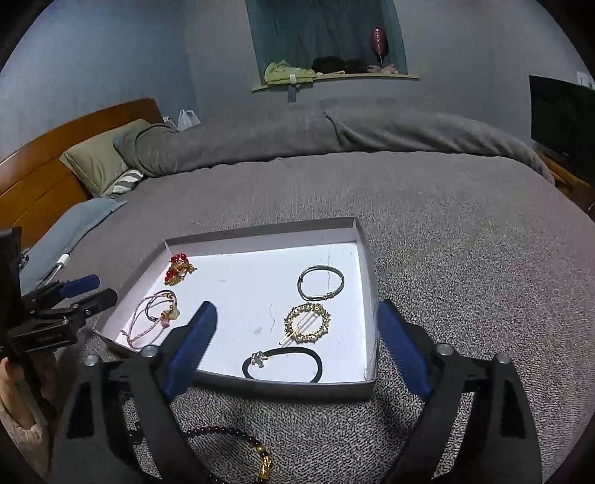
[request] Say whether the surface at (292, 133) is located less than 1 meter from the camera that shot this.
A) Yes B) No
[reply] A)
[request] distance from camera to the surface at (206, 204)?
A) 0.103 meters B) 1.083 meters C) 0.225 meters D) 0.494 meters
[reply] D)
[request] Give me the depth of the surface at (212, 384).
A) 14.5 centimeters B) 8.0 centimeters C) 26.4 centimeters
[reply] A)
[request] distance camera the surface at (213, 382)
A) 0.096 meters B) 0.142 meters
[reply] B)
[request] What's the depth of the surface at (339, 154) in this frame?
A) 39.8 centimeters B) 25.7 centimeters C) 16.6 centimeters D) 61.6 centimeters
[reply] D)
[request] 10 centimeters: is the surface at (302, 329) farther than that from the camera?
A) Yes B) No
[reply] A)
